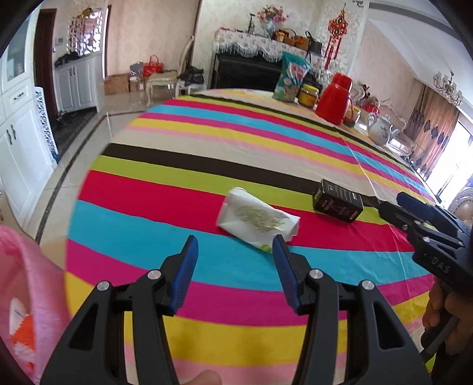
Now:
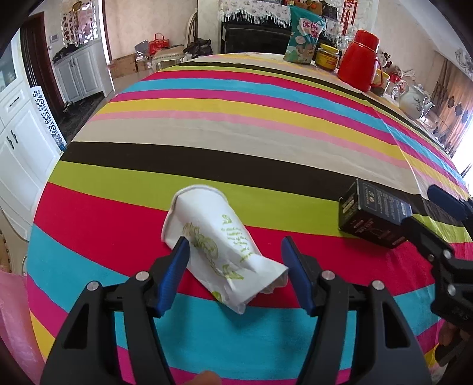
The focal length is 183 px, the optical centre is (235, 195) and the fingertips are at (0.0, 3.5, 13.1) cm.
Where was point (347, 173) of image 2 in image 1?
[318, 181]
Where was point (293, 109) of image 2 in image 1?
[280, 139]
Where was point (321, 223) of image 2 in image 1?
[301, 205]
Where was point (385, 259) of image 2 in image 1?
[347, 229]
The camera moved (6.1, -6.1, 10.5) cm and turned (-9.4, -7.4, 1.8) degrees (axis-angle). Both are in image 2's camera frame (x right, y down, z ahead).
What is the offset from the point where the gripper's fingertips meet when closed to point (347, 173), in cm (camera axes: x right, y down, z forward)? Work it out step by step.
In image 1: (318, 181)
Lens distortion: large, but it has little effect on this depth
Without the rotation = (318, 181) rotated by (9.4, 7.4, -1.8) degrees = (350, 145)
Disparity in y = 145 - 173 = -28 px
Pixels from centre = 145 - 195 = -50 px
Depth = (focal length * move down - pixels from centre * move ahead) / disparity = (183 * (-6.1) - (-50) * 10.5) / (-28) = (-1116.3 - (-525)) / (-28) = -591.3 / (-28) = 21.1 cm
Right of the camera ≈ 15.0 cm
Down from the camera ≈ -2.9 cm
From the fingertips = (right, down, depth) - fingertips = (15.0, -2.9, 21.1) - (0.0, 3.5, 13.1) = (15.0, -6.4, 8.0) cm
If I closed now, would that point be between the fingertips? no
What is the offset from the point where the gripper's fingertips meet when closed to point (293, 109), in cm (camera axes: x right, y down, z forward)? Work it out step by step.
In image 1: (280, 139)
Lens distortion: too large to triangulate
Estimated depth ≈ 28.1 cm
Right of the camera ≈ 10.0 cm
Down from the camera ≈ -14.8 cm
From the fingertips = (right, down, depth) - fingertips = (10.0, -14.8, 28.1) - (0.0, 3.5, 13.1) = (10.0, -18.3, 15.0) cm
If I closed now, would that point be between the fingertips? no
